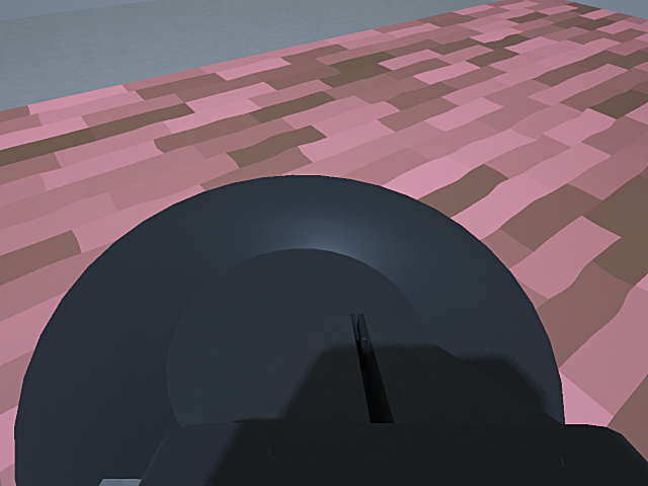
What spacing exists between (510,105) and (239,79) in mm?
219

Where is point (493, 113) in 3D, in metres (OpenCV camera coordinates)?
(0.127, -0.097, 0.281)

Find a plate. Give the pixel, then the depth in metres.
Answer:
[246,306], 0.150 metres

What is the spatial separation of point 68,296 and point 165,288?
32 millimetres

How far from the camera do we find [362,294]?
0.512 feet

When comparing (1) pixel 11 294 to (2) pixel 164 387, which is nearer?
(2) pixel 164 387

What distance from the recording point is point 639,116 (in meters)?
0.28

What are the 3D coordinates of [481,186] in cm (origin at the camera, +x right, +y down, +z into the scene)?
(9.1, -3.2, 21.7)

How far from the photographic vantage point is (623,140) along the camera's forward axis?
259 millimetres

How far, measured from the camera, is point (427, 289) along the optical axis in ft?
0.51

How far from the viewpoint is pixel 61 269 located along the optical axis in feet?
0.55

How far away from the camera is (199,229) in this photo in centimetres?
16.8

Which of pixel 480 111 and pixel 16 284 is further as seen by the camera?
pixel 480 111

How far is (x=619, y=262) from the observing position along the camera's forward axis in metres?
0.18

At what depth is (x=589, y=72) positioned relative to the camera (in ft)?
1.13

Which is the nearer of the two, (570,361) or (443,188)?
(570,361)

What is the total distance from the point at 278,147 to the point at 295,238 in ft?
0.30

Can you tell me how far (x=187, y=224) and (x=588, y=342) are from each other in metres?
0.17
